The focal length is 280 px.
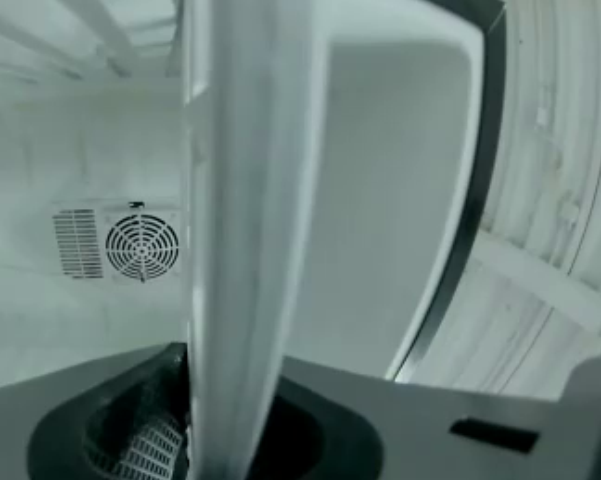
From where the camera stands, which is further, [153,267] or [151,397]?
[153,267]

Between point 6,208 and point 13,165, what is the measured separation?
0.164 ft

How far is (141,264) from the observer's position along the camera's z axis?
0.899 feet

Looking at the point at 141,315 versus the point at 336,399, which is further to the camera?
the point at 141,315

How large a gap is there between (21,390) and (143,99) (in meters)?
0.248

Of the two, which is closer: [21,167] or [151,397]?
[151,397]

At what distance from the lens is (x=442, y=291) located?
0.487 feet

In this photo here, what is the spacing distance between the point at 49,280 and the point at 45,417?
29.2 centimetres

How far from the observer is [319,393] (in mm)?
76

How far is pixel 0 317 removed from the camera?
0.214 m

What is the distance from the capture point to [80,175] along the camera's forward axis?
0.207 meters

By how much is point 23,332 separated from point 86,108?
12.04 inches

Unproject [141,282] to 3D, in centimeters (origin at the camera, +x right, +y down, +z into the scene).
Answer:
(-17.7, 5.3, 28.4)

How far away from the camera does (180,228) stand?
277 millimetres

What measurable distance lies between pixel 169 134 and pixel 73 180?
4.33 inches

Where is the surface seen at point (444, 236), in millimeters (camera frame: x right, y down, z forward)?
(67, -1, 135)

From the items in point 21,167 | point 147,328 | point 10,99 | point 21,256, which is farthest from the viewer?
point 147,328

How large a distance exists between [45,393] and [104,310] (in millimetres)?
285

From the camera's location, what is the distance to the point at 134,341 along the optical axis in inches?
12.36

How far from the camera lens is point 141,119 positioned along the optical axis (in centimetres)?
21.6

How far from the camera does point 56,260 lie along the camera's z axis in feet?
0.745

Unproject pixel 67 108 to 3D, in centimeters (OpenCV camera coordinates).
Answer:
(-20.3, -12.3, 17.7)

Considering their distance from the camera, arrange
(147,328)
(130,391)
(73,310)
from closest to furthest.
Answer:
(130,391), (73,310), (147,328)
